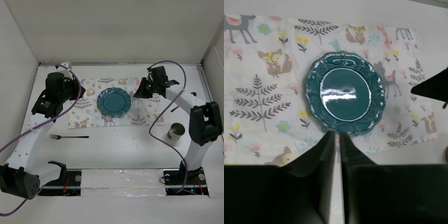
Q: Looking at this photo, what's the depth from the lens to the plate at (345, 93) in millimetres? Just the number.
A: 441
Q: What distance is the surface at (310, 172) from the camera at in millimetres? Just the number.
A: 67
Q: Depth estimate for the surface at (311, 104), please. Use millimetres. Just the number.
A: 392
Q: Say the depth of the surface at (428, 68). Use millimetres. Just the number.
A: 568
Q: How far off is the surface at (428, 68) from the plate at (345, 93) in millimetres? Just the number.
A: 312
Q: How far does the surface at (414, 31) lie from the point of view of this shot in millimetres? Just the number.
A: 574
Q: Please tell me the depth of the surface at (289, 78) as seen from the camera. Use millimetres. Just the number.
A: 402
